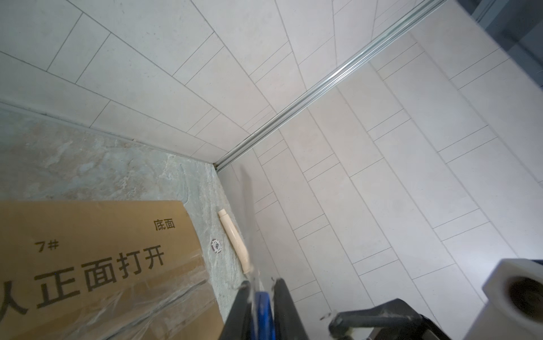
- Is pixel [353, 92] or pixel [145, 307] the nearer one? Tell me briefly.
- Should be pixel [145, 307].
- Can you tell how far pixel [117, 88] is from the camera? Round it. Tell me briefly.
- About 0.40 meters from the camera.
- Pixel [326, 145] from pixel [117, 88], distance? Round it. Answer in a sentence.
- That's roughly 0.61 meters.
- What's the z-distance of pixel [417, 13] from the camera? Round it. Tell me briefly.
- Maybe 0.57 meters.
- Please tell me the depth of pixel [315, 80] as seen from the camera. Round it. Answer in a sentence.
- I'd say 0.66 meters.
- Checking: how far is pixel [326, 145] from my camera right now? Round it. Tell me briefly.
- Somewhere near 0.69 meters.
